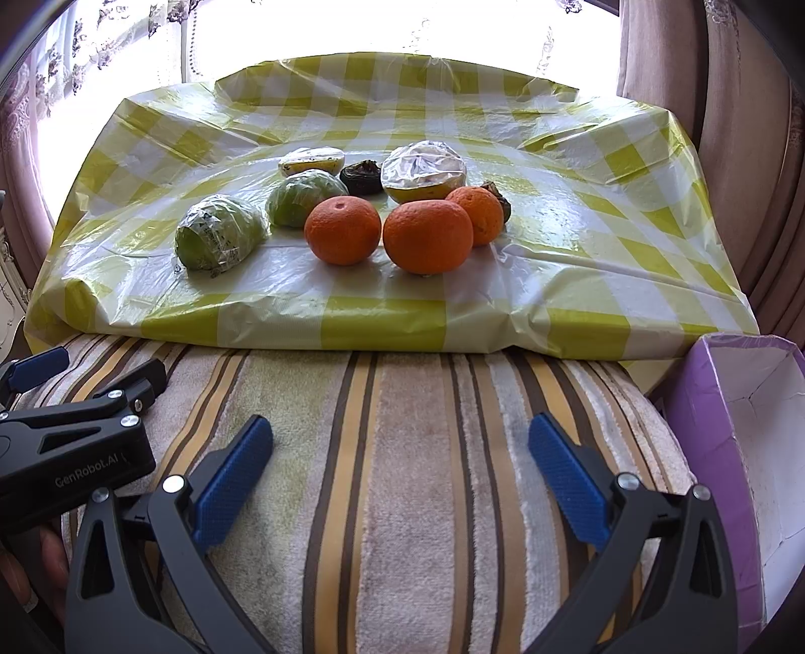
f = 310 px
If the orange at 426,235 were in the middle of the frame, which direction, right or left, would the camera turn to put the green fruit at 289,205 there instead?
left
Were the green fruit at 289,205 and the orange at 426,235 swapped, would the camera then see the orange at 426,235 to the left or right of the green fruit at 289,205?
left
